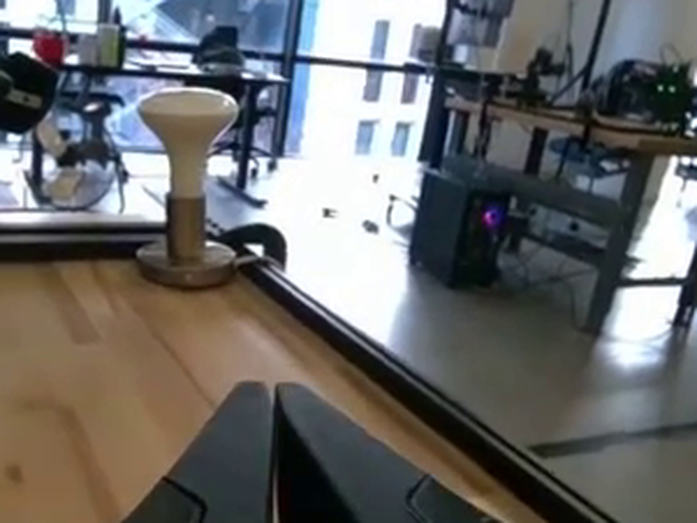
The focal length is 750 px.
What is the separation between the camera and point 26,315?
579 mm

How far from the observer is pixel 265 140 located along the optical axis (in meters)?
5.179

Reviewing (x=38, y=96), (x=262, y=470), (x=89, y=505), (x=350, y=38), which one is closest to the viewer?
(x=262, y=470)

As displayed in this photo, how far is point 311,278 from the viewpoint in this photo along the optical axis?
3502 mm

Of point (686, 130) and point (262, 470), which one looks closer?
point (262, 470)

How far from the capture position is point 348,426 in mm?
90

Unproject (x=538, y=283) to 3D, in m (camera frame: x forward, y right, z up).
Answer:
(3.729, 0.862, -0.107)

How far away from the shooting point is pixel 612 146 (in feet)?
10.839

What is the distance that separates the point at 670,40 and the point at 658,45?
58mm

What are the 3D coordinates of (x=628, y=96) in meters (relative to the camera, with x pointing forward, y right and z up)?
(3.647, 1.219, 0.733)

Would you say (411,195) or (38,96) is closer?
(38,96)

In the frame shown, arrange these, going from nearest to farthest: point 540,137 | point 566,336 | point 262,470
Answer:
point 262,470, point 566,336, point 540,137

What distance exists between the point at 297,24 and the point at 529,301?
2.566 metres

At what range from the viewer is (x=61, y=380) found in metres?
0.488

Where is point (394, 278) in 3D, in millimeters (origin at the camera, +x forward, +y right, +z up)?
(3677, 202, -84)

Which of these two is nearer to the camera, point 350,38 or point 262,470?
point 262,470

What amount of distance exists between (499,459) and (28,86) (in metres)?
0.440

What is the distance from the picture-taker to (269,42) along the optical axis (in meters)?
5.033

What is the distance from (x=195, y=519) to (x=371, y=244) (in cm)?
416.6

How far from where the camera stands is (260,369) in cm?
55.9

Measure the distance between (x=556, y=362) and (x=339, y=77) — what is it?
2939 millimetres

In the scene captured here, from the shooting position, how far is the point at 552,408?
2.577m

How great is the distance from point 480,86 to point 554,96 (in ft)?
1.206
